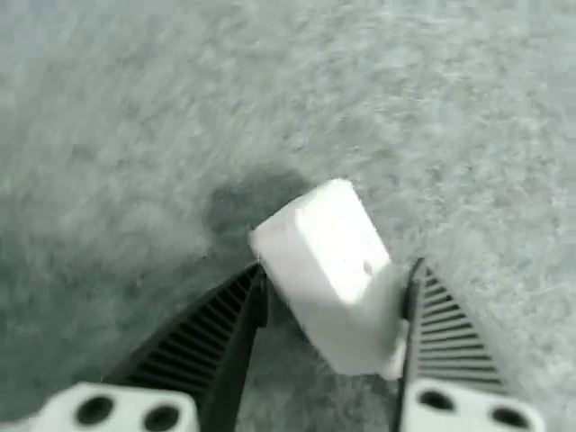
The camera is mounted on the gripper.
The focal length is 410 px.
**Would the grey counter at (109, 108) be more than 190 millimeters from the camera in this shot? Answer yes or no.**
No.

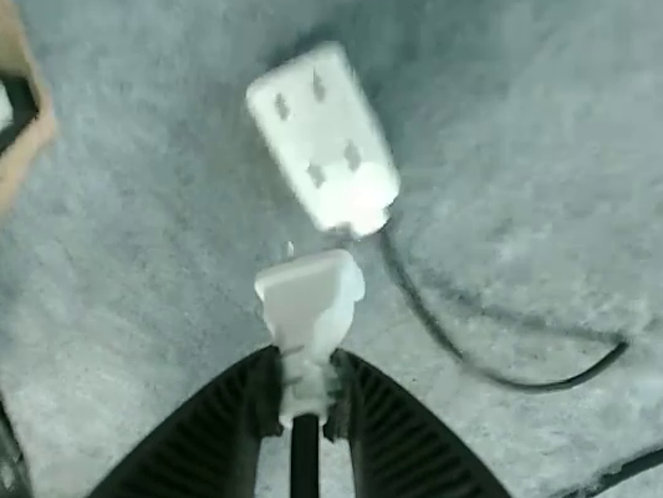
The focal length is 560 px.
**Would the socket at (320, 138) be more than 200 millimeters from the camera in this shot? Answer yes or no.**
No.

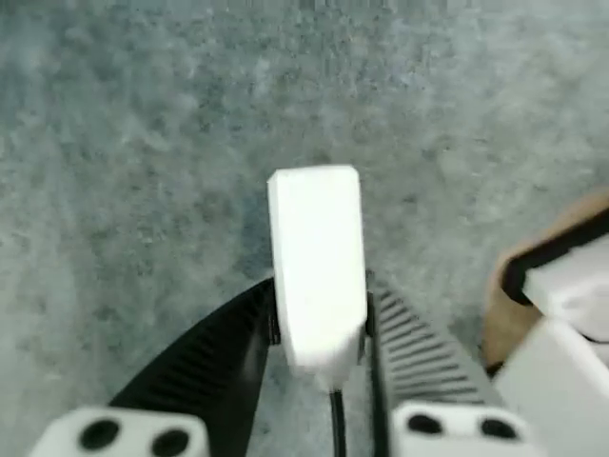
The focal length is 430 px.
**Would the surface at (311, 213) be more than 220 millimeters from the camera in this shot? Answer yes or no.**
No.

